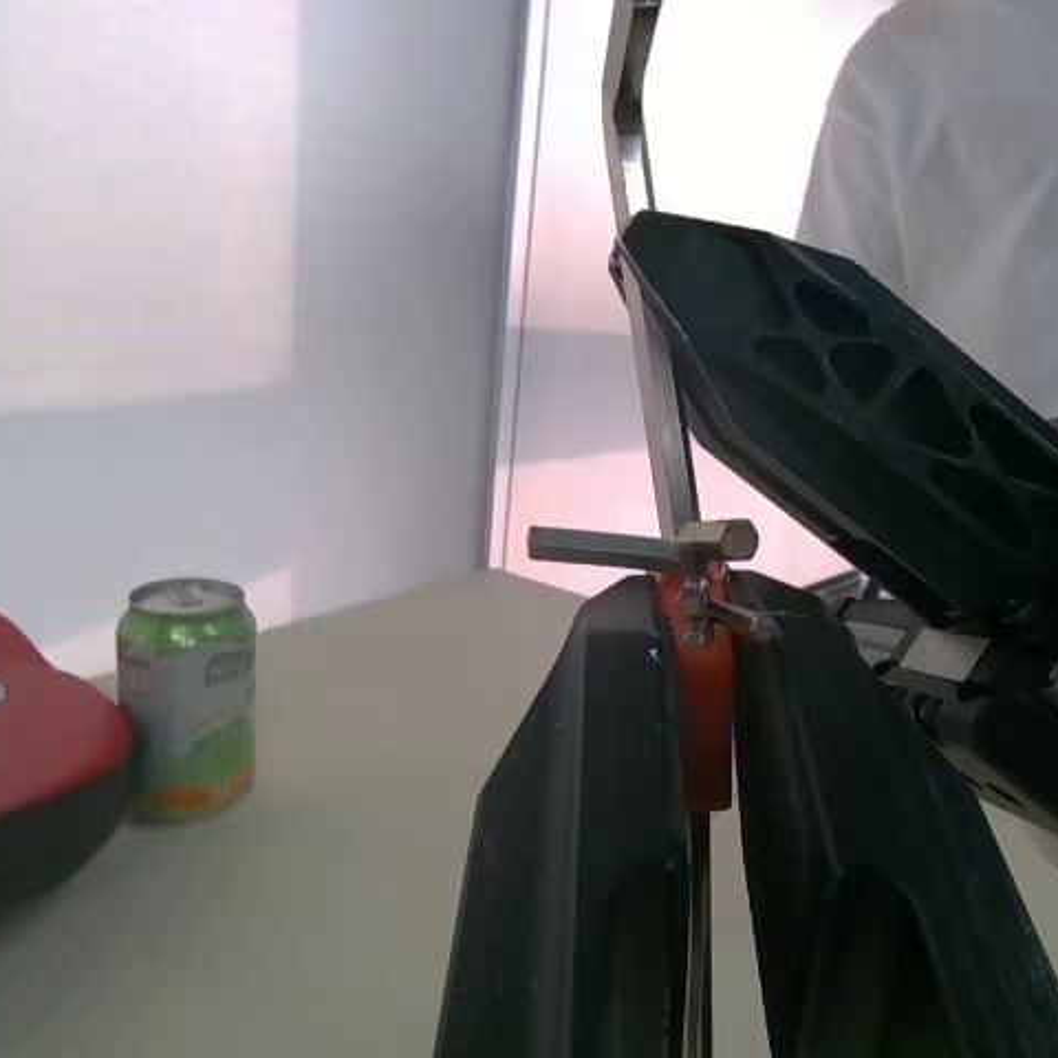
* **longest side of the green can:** 5in
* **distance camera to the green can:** 17in
